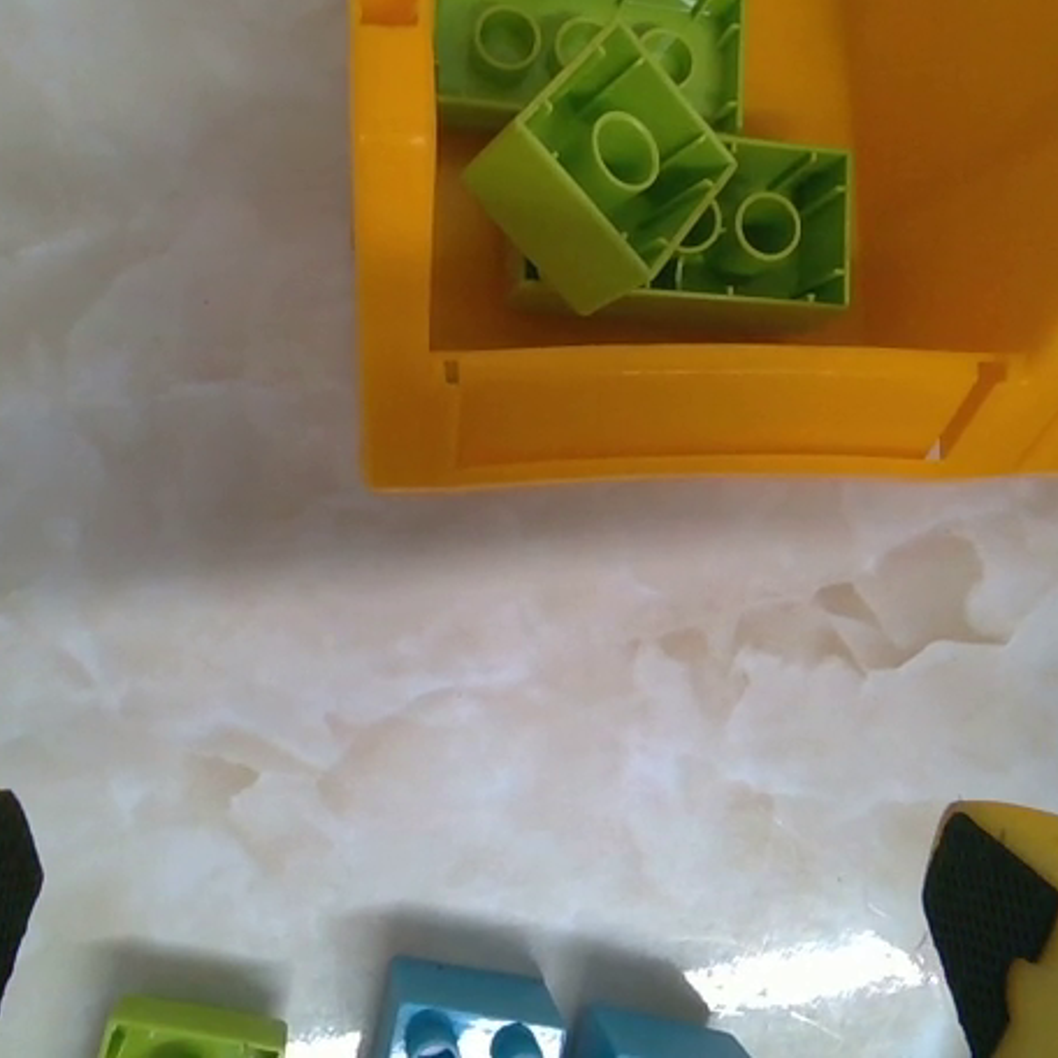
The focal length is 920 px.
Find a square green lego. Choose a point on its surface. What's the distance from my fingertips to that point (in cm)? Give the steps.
Where the fingertips would meet: at (477, 841), depth ~ 9.4 cm
Square green lego: at (602, 177), depth ~ 14.2 cm
Forward = object depth - fingertip depth = 14.2 - 9.4 = 4.8 cm
Right of the fingertips ~ 2.0 cm
Down from the fingertips ~ -8.6 cm
Total distance = sqrt(forward**2 + right**2 + down**2) = sqrt(4.8**2 + 2.0**2 + (-8.6)**2) = 10.0 cm
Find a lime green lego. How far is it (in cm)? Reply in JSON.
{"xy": [518, 15], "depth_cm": 17.5}
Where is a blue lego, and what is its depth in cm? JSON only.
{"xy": [441, 1010], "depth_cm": 16.2}
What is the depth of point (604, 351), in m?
0.144
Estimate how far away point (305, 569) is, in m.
0.180
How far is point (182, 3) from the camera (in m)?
0.182
